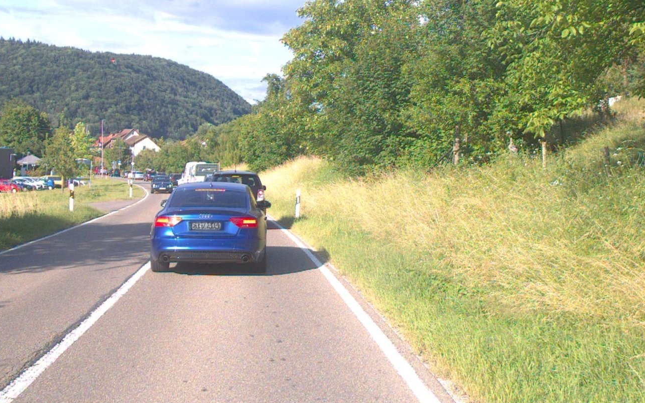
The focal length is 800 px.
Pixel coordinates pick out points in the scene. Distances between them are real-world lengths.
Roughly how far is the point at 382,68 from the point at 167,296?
82.1ft

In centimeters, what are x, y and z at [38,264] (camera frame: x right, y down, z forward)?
(-477, 101, 1343)

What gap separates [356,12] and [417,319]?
34.3m

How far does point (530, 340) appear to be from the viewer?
22.5 feet

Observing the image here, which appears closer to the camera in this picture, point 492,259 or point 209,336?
point 209,336

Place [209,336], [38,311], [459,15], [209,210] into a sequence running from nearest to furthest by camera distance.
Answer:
[209,336]
[38,311]
[209,210]
[459,15]

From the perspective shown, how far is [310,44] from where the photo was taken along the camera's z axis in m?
42.2

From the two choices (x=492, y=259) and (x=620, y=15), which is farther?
(x=620, y=15)

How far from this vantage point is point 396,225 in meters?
17.3

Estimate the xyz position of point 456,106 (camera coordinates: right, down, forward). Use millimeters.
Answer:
(3586, -2421, 21548)

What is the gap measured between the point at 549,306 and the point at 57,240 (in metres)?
13.0

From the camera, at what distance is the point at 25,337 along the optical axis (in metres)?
7.51

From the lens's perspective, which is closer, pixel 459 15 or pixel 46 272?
pixel 46 272

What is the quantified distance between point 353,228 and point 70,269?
8.29 m

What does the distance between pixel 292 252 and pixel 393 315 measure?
291 inches

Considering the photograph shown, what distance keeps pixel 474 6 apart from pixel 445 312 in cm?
1796

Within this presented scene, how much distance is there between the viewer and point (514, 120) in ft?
76.2

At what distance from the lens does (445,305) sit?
372 inches

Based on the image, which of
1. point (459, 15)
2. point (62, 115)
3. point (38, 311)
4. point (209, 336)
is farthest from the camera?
point (62, 115)

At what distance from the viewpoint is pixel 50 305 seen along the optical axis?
30.7 ft

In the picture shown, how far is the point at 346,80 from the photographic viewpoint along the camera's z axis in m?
40.1

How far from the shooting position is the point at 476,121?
78.2 feet

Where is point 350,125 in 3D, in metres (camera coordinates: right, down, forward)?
(1.33, -3.43, 37.78)
